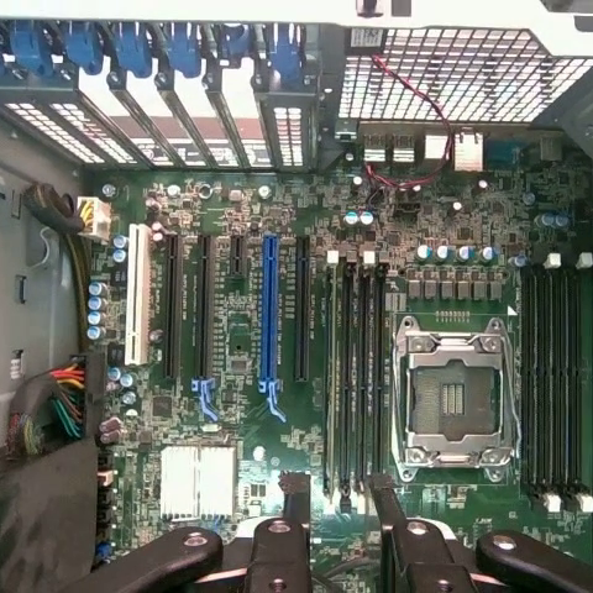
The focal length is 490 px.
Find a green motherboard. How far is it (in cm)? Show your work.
Location: (367, 260)
Edge pixels: (121, 367), (589, 354)
Size in pixels = √((589 - 121)² + (367 - 354)²) = 468 px
Physical size ≈ 29.9 cm
Depth = focal length · physical size / size in pixels = 490 · 29.9 / 468 = 31.3 cm
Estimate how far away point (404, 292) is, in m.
0.312
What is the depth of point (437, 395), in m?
0.306
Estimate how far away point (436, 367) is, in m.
0.305
